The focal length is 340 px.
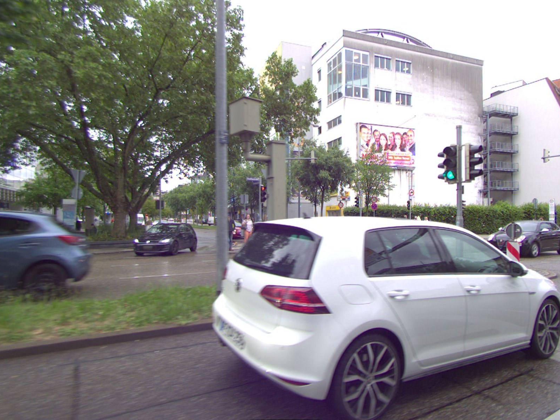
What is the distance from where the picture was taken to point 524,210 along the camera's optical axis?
3643cm

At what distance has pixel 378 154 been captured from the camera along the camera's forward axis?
3314 cm

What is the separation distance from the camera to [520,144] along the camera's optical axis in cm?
5461

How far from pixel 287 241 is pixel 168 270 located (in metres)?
7.53

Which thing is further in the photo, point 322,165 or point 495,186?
point 495,186

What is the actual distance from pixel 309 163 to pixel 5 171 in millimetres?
23663

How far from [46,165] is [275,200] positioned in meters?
36.6

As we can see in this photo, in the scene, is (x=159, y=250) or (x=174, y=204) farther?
(x=174, y=204)

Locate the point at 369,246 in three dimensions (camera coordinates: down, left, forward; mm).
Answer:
(274, -699, 2663)

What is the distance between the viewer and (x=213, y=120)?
530 cm

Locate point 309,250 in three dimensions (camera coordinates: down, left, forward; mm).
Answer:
(278, -215, 2465)

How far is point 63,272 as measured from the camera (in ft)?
20.0

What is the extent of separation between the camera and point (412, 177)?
49.8 metres

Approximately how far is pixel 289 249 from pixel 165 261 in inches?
405

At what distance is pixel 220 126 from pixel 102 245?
3.11 m

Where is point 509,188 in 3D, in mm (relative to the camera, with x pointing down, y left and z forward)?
(-3323, -37530, 55718)

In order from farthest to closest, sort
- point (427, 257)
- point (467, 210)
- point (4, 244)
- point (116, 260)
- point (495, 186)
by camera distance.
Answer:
point (495, 186)
point (467, 210)
point (116, 260)
point (4, 244)
point (427, 257)

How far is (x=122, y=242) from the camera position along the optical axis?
20.8 m

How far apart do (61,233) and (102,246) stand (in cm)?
68

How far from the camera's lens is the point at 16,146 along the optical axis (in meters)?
29.1

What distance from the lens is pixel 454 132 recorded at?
27.5 ft

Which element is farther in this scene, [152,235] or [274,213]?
[152,235]

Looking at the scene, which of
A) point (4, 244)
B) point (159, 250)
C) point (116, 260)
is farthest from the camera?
point (159, 250)
